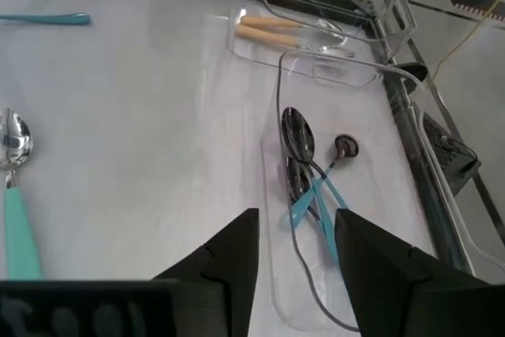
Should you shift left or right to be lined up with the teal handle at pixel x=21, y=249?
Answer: Left.
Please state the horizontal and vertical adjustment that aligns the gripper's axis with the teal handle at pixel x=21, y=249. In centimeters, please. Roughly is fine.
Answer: Left: 21cm / down: 9cm.
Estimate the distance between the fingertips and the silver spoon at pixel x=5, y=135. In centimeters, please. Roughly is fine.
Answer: 32cm.
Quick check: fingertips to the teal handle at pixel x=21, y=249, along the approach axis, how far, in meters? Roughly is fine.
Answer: 0.10m.
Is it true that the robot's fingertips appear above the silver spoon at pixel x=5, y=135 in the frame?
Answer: No.
